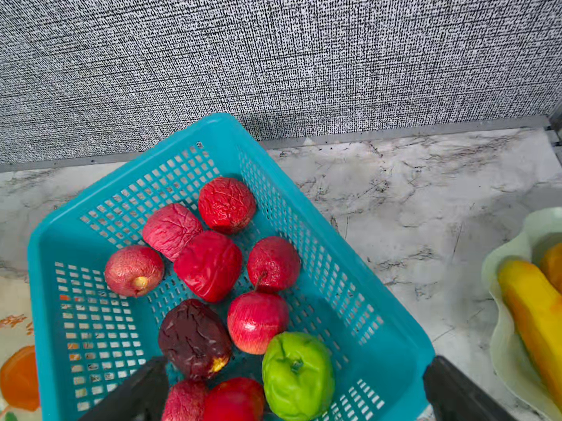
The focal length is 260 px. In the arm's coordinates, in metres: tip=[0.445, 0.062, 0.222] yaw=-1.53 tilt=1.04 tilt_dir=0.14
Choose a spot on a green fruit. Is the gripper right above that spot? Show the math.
Green fruit: at (296, 367)
Spot straight below the gripper: (327, 395)
Gap right in the picture ≈ -0.026 m
Gap up in the picture ≈ 0.019 m
Picture right, in the arm's axes = (cos(yaw), sin(yaw)) = (cos(-1.53), sin(-1.53)) = (0.041, -0.999)
Picture up, in the arm's axes = (-sin(yaw), cos(yaw)) = (0.999, 0.041)
Move = gap right × picture right + gap up × picture up = -0.026 × (0.041, -0.999) + 0.019 × (0.999, 0.041) = (0.018, 0.027) m
Target = tip + move = (0.445, 0.062) + (0.018, 0.027) = (0.463, 0.089) m
Distance to move = √(0.018² + 0.027²) = 0.032 m
Lined up (within 0.02 m)? 0.032 ≥ 0.02, so no
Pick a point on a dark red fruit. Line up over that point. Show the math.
Dark red fruit: at (226, 197)
Spot straight below the gripper: (327, 395)
Gap right in the picture ≈ -0.119 m
Gap up in the picture ≈ 0.200 m
Picture right, in the arm's axes = (cos(yaw), sin(yaw)) = (cos(-1.53), sin(-1.53)) = (0.041, -0.999)
Picture up, in the arm's axes = (-sin(yaw), cos(yaw)) = (0.999, 0.041)
Move = gap right × picture right + gap up × picture up = -0.119 × (0.041, -0.999) + 0.200 × (0.999, 0.041) = (0.195, 0.127) m
Target = tip + move = (0.445, 0.062) + (0.195, 0.127) = (0.640, 0.189) m
Distance to move = √(0.195² + 0.127²) = 0.233 m
Already lined up (within 0.02 m)? 0.233 ≥ 0.02, so no
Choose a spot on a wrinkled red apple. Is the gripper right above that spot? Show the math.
Wrinkled red apple: at (134, 269)
Spot straight below the gripper: (327, 395)
Gap right in the picture ≈ -0.220 m
Gap up in the picture ≈ 0.117 m
Picture right, in the arm's axes = (cos(yaw), sin(yaw)) = (cos(-1.53), sin(-1.53)) = (0.041, -0.999)
Picture up, in the arm's axes = (-sin(yaw), cos(yaw)) = (0.999, 0.041)
Move = gap right × picture right + gap up × picture up = -0.220 × (0.041, -0.999) + 0.117 × (0.999, 0.041) = (0.108, 0.225) m
Target = tip + move = (0.445, 0.062) + (0.108, 0.225) = (0.553, 0.287) m
Distance to move = √(0.108² + 0.225²) = 0.250 m
Lined up (within 0.02 m)? 0.250 ≥ 0.02, so no
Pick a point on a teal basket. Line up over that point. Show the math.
Teal basket: at (95, 334)
Spot straight below the gripper: (327, 395)
Gap right in the picture ≈ -0.236 m
Gap up in the picture ≈ 0.048 m
Picture right, in the arm's axes = (cos(yaw), sin(yaw)) = (cos(-1.53), sin(-1.53)) = (0.041, -0.999)
Picture up, in the arm's axes = (-sin(yaw), cos(yaw)) = (0.999, 0.041)
Move = gap right × picture right + gap up × picture up = -0.236 × (0.041, -0.999) + 0.048 × (0.999, 0.041) = (0.038, 0.238) m
Target = tip + move = (0.445, 0.062) + (0.038, 0.238) = (0.483, 0.300) m
Distance to move = √(0.038² + 0.238²) = 0.241 m
Already lined up (within 0.02 m)? 0.241 ≥ 0.02, so no
